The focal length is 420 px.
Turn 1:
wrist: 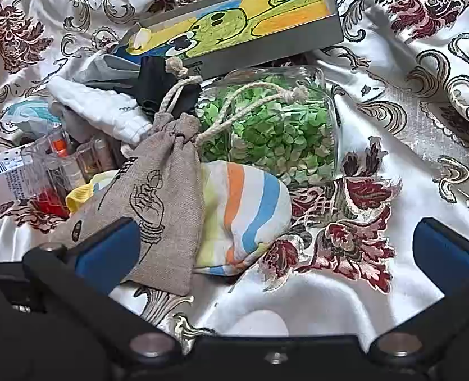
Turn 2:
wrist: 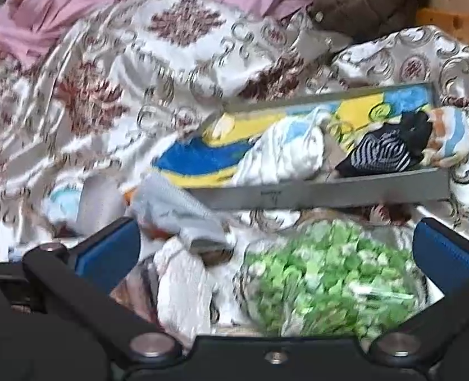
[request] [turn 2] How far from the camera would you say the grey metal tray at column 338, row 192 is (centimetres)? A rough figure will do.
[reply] ~42 centimeters
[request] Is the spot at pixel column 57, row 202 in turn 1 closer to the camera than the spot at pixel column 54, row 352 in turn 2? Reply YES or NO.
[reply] NO
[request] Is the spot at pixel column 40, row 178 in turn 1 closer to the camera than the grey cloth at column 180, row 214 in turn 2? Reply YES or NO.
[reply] YES
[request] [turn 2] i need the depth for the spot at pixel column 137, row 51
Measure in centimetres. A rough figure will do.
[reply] ~80 centimeters
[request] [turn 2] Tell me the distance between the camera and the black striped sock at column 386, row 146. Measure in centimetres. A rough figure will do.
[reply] ~41 centimeters
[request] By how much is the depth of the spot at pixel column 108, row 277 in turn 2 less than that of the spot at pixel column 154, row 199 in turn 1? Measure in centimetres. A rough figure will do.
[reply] 8 centimeters
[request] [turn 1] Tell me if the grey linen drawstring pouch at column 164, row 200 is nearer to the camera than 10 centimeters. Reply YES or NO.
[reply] NO
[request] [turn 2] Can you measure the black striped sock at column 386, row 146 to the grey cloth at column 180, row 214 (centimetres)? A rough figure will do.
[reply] ~22 centimeters
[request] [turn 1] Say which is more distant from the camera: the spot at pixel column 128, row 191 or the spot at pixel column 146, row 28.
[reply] The spot at pixel column 146, row 28
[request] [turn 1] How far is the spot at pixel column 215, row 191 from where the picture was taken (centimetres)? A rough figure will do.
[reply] ~20 centimeters
